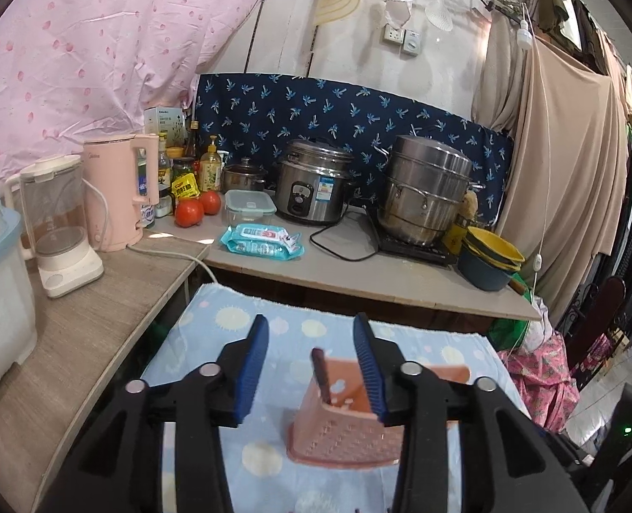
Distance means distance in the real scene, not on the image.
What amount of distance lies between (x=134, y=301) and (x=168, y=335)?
3.23 inches

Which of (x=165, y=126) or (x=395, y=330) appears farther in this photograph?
(x=165, y=126)

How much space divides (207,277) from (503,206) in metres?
1.189

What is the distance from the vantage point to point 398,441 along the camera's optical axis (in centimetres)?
21.5

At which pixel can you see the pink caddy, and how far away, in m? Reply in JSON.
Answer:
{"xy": [347, 438], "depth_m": 0.206}

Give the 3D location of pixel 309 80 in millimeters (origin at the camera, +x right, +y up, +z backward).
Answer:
(-21, 698, -860)

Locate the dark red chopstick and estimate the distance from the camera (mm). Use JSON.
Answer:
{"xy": [323, 377], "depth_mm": 160}

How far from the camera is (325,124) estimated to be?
0.946m

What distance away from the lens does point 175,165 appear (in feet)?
2.511

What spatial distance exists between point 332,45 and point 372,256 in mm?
945

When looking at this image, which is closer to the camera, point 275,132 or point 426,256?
point 426,256

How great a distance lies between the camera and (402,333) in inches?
19.93

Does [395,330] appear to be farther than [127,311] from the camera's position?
Yes

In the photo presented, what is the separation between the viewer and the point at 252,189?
94.1cm

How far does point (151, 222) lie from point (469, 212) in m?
1.055

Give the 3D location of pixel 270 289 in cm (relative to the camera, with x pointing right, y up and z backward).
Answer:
(-10.7, -7.8, -60.2)

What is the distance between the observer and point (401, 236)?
782 mm

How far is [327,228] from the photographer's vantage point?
0.863m

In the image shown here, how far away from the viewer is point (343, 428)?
19.6 centimetres
